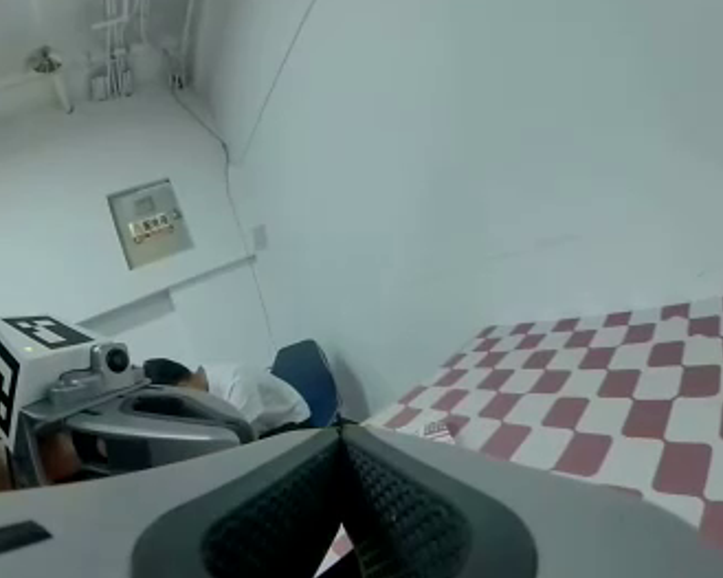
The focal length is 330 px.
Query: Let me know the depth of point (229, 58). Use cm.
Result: 174.6cm, roughly.
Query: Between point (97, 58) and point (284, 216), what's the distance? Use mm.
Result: About 1839mm, straight-line.
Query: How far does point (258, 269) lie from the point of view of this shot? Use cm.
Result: About 246.6cm.
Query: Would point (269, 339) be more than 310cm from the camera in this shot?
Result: no
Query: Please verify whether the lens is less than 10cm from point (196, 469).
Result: yes
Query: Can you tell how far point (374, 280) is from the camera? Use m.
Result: I'd say 1.497m.
